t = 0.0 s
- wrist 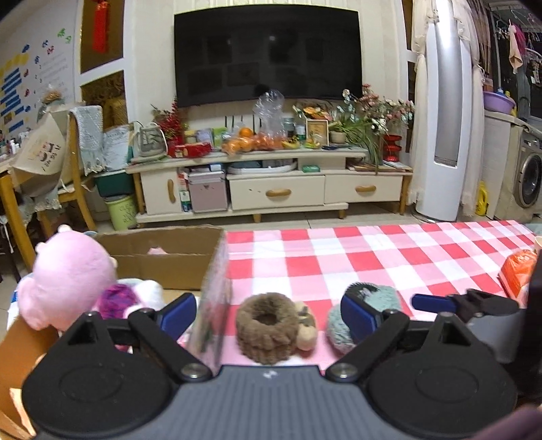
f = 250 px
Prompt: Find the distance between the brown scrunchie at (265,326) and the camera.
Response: Approx. 22.9 cm.

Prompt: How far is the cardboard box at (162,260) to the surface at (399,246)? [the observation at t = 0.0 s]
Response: Approx. 39.8 cm.

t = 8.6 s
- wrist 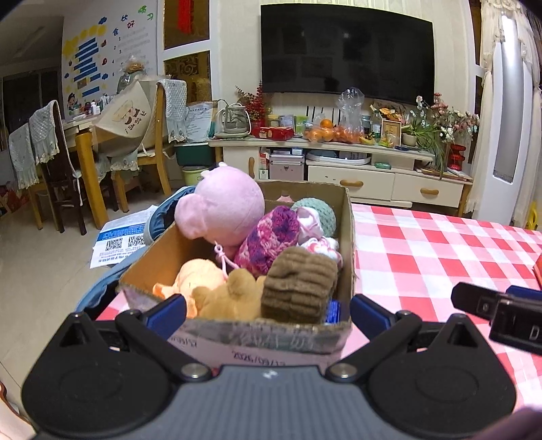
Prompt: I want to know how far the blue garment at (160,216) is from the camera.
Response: Approx. 54.1 cm.

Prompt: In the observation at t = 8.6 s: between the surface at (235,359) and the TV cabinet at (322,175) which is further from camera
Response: The TV cabinet at (322,175).

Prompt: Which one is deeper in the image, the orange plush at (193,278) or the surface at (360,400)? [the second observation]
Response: The orange plush at (193,278).

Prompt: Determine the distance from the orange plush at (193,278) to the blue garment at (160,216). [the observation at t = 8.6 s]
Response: Approx. 34.7 cm.

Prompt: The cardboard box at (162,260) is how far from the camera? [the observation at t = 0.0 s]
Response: Approx. 31.8 cm.

